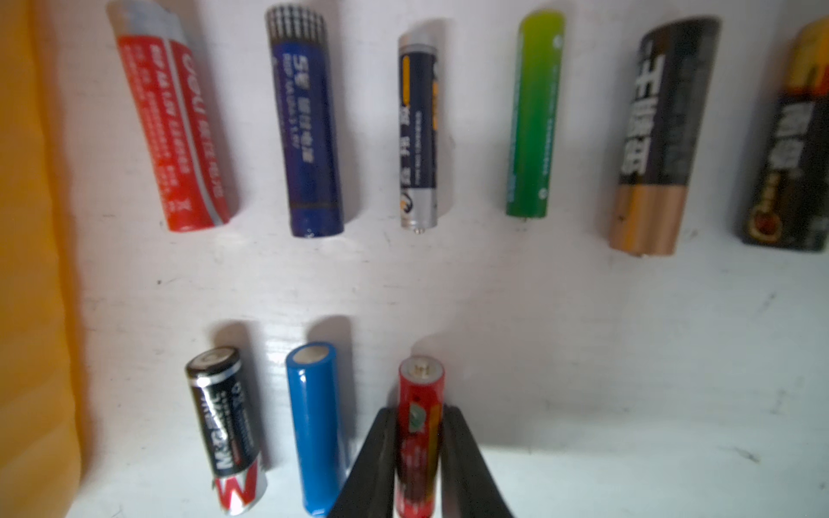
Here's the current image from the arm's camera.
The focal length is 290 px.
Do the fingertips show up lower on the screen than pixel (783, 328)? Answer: yes
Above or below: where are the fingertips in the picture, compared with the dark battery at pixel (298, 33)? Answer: below
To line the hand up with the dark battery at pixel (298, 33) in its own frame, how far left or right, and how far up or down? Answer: left 2.5cm, then up 10.0cm
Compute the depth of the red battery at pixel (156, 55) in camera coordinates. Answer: 6.4cm
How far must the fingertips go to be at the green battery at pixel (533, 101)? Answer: 9.3cm
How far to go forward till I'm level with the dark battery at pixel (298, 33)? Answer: 1.3cm
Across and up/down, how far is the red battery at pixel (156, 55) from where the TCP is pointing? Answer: left 5.7cm, then up 9.6cm
